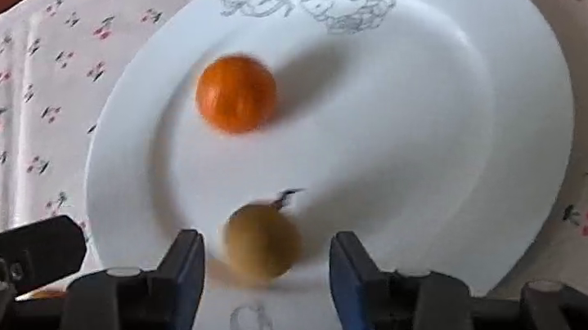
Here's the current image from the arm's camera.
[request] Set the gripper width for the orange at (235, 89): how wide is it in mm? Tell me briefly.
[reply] The orange at (235, 89): about 33 mm.
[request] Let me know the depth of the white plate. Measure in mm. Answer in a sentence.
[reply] I'd estimate 229 mm.
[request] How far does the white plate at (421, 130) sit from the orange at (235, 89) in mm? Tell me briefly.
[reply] Straight line: 76 mm.
